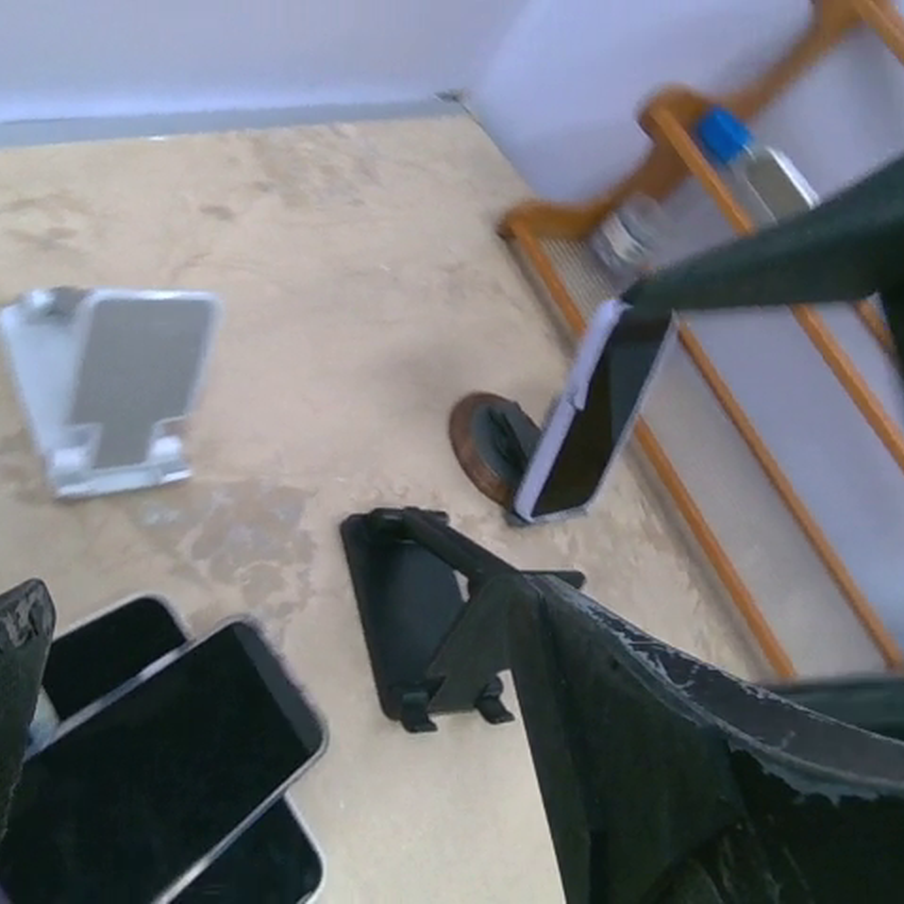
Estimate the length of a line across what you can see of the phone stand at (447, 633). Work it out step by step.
True span ~ 10.8 cm
Opposite edges: (421, 509), (463, 710)
Span in the image = sqrt((463 - 421)**2 + (710 - 509)**2) = 205 px
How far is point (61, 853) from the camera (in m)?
0.286
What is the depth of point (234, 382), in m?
0.475
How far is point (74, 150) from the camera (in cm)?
50.0
